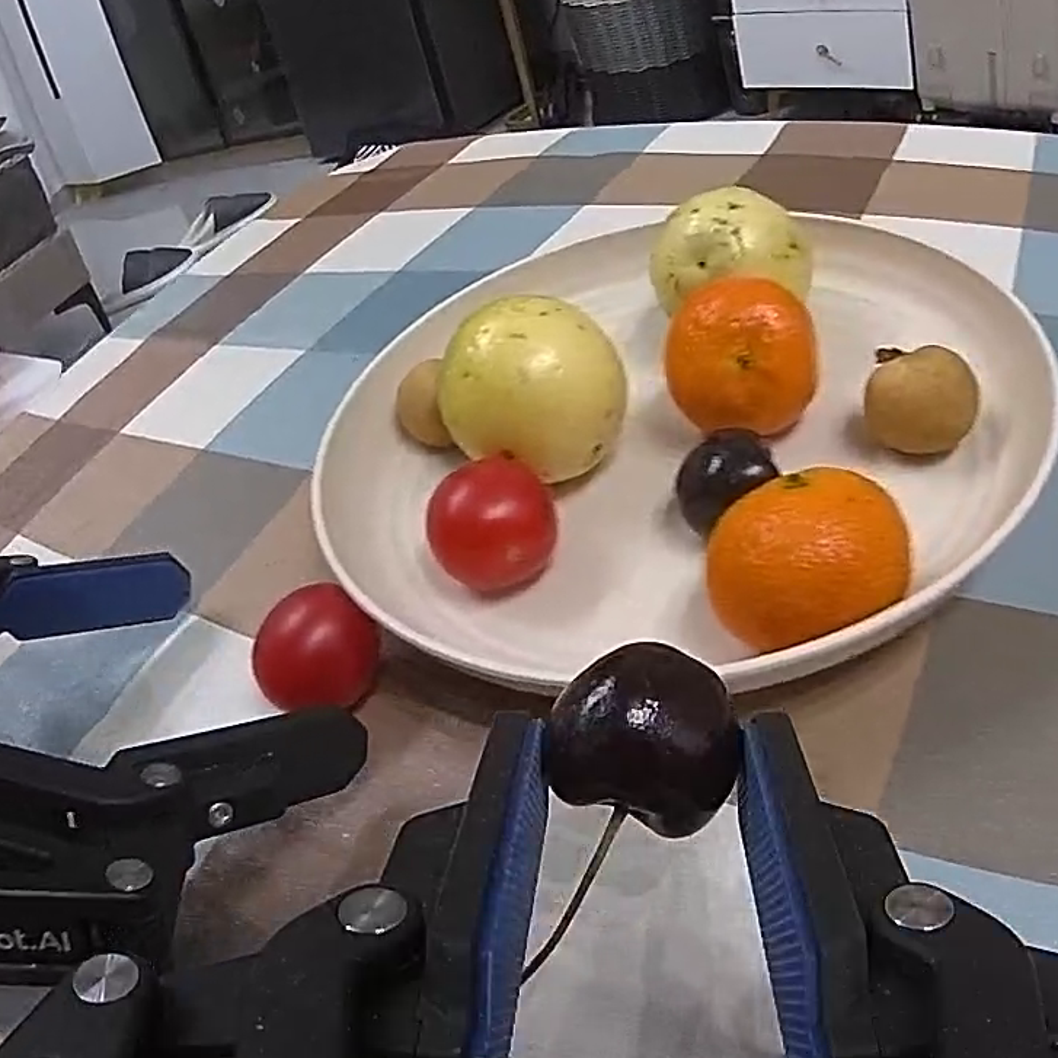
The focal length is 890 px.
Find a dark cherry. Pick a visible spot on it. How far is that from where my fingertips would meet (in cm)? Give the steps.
Where the fingertips would meet: at (648, 769), depth ~ 12.9 cm
Dark cherry: at (638, 737), depth ~ 11.9 cm
Forward = object depth - fingertip depth = 11.9 - 12.9 = -1.0 cm
Right of the fingertips ~ -0.1 cm
Down from the fingertips ~ -0.8 cm
Total distance = sqrt(forward**2 + right**2 + down**2) = sqrt((-1.0)**2 + (-0.1)**2 + (-0.8)**2) = 1.3 cm
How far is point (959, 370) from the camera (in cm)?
22.9
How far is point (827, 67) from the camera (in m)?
1.854
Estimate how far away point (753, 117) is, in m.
2.125
